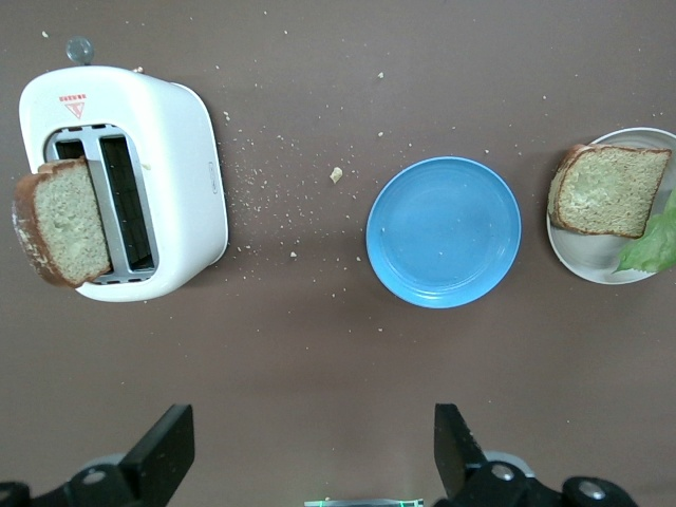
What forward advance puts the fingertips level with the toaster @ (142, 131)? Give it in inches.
roughly 8.5 in

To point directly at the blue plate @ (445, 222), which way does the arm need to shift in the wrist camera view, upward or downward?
up

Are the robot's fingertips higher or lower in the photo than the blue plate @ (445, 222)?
lower

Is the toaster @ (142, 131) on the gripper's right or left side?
left

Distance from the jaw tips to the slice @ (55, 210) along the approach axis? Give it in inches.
roughly 7.1 in

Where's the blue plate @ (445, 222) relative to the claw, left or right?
right

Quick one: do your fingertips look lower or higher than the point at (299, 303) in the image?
lower

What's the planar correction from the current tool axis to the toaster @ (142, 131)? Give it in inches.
6.7 in left; 6.2 in up

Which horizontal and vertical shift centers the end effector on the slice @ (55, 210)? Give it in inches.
9.0 in left; 3.4 in up

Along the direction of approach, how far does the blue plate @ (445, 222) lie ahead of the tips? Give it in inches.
roughly 15.0 in

